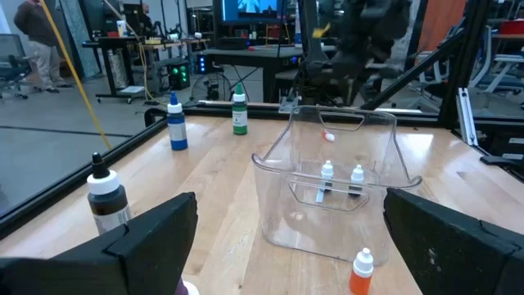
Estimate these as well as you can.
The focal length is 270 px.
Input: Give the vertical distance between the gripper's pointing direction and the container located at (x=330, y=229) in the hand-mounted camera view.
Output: 11.9 cm down.
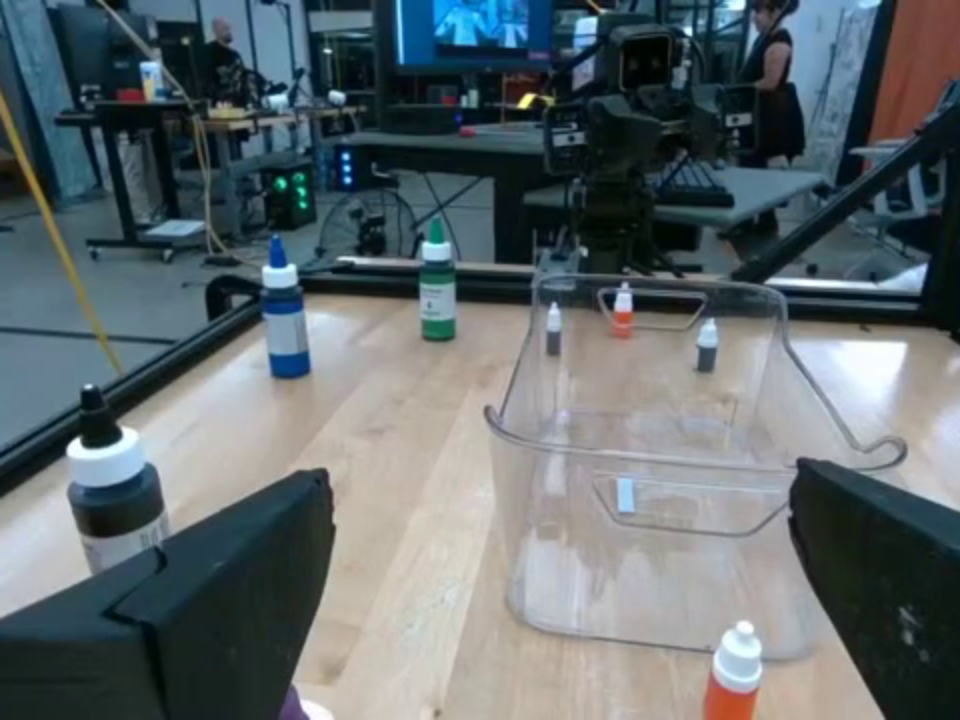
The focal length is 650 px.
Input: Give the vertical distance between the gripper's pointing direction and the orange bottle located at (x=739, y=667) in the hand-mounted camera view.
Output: 12.8 cm down.
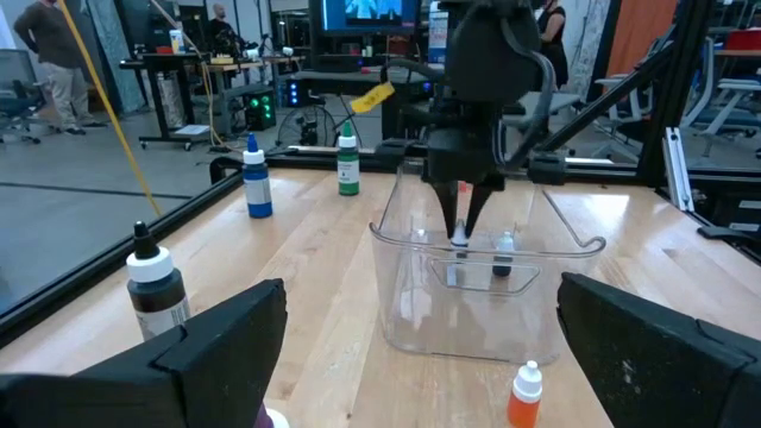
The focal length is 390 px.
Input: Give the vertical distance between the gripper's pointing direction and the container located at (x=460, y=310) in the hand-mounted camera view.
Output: 10.1 cm down.
